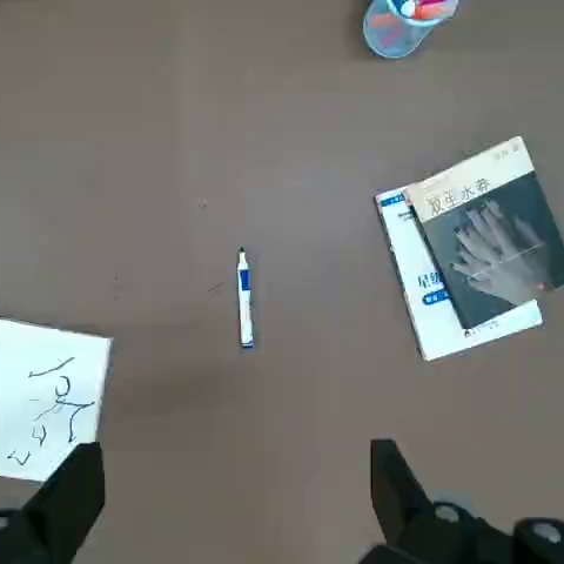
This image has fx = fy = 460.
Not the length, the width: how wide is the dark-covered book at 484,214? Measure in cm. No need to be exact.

about 17 cm

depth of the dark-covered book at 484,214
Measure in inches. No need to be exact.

about 24 in

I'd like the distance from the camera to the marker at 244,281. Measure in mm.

about 613 mm

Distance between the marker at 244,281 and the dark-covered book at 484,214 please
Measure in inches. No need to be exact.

about 13 in

